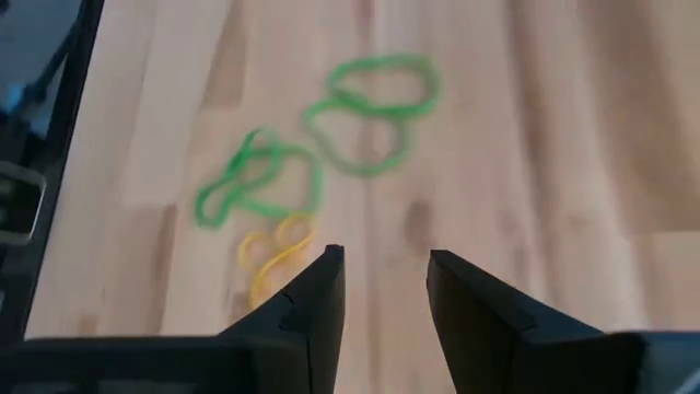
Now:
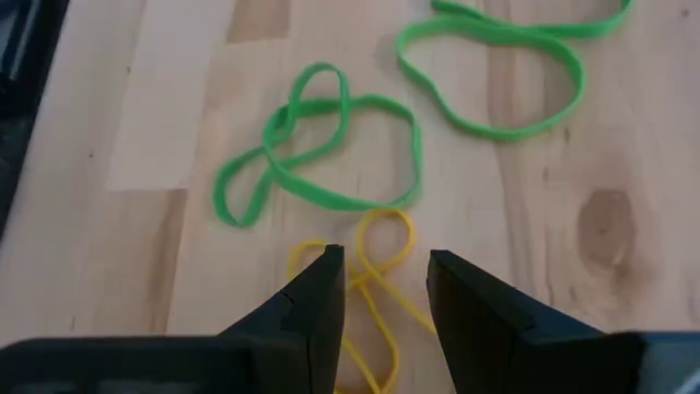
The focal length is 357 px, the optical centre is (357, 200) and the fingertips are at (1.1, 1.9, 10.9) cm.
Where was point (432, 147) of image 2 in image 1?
[326, 177]
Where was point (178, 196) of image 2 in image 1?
[171, 210]
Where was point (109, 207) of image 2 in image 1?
[124, 218]
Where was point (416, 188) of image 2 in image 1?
[317, 202]
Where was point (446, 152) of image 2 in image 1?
[334, 180]
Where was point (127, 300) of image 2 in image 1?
[138, 283]
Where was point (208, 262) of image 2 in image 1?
[192, 252]
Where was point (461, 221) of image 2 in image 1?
[340, 222]
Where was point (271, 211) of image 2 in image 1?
[231, 218]
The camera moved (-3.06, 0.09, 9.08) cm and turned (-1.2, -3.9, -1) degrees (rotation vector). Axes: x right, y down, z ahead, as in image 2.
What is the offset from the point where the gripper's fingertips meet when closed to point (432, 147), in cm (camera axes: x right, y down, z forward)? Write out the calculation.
Same point in image 1: (326, 177)
Lens distortion: small
With the camera's turn undone = (326, 177) rotated by (1.2, 3.9, 1) degrees = (351, 169)
Parallax in x = 351 - 432 = -81 px
Pixels from centre = 351 - 357 = -6 px
Depth = (focal length * move right - pixels from centre * move ahead) / parallax = (357 * (-3.06) - (-6) * 9.08) / (-81) = (-1092.42 - (-54.48)) / (-81) = -1037.94 / (-81) = 12.8 cm
Right of the camera = (x - centre x) * depth / focal length = (432 - 357) * 12.8 / 357 = 2.7 cm
Down from the camera = (y - centre y) * depth / focal length = (147 - 200) * 12.8 / 357 = -1.9 cm
From the fingertips = (right, down, depth) - fingertips = (2.7, -1.9, 12.8) - (1.1, 1.9, 10.9) = (1.6, -3.8, 1.9) cm
Between the fingers? no
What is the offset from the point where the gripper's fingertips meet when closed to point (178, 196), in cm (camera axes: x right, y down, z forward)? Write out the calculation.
Same point in image 1: (171, 210)
Lens distortion: small
With the camera's turn undone = (171, 210) rotated by (1.2, 3.9, 1) degrees = (201, 199)
Parallax in x = 201 - 178 = 23 px
Pixels from centre = 201 - 357 = -156 px
Depth = (focal length * move right - pixels from centre * move ahead) / parallax = (357 * (-3.06) - (-156) * 9.08) / 23 = (-1092.42 - (-1416.48)) / 23 = 324.06 / 23 = 14.1 cm
Right of the camera = (x - centre x) * depth / focal length = (178 - 357) * 14.1 / 357 = -7.1 cm
Down from the camera = (y - centre y) * depth / focal length = (196 - 200) * 14.1 / 357 = -0.2 cm
From the fingertips = (right, down, depth) - fingertips = (-7.1, -0.2, 14.1) - (1.1, 1.9, 10.9) = (-8.2, -2.1, 3.2) cm
Between the fingers? no
